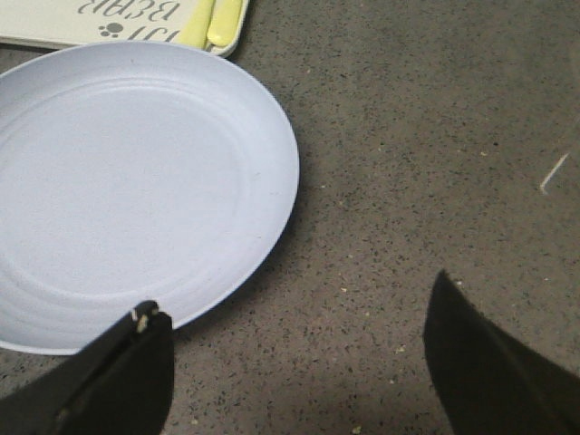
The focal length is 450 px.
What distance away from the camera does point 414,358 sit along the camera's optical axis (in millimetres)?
239

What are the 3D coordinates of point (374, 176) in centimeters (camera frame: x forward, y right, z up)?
(30.4, 6.0, 2.1)

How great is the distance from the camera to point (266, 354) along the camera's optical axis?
237 mm

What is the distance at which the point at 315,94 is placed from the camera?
1.135 ft

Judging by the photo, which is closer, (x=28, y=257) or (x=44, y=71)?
(x=28, y=257)

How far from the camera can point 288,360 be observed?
23.6 cm

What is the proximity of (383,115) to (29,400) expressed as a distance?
0.305 m

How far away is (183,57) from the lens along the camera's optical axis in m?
0.323

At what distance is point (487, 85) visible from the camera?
14.10 inches

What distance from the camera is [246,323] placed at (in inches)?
9.69

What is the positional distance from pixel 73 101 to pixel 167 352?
0.874ft

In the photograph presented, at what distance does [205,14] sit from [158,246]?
0.220 m

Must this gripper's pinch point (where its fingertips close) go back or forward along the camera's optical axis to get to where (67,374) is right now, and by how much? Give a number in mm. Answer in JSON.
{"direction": "back", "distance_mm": 37}

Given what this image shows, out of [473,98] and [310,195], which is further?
[473,98]

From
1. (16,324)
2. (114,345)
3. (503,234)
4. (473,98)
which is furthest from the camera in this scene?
(473,98)

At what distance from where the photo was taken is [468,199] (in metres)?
0.296

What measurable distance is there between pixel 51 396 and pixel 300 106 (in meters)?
0.291

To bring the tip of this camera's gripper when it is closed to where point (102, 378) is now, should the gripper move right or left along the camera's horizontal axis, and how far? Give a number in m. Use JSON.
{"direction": "left", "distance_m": 0.035}

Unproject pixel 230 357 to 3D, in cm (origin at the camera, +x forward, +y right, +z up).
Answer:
(23.6, -3.0, -7.9)

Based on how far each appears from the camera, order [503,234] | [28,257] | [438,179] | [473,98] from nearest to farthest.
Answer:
1. [28,257]
2. [503,234]
3. [438,179]
4. [473,98]

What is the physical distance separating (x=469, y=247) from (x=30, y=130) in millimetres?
299

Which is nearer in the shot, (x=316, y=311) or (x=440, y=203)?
(x=316, y=311)

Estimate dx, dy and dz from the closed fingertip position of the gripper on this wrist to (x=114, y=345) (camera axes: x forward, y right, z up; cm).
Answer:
(-2.8, -3.7, 0.5)

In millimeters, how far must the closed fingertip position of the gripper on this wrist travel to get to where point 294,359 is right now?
129

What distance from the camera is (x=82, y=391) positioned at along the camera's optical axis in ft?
0.242

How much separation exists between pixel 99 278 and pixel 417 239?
19.0 cm

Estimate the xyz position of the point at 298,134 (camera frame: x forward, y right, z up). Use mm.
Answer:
(324, 8, 53)
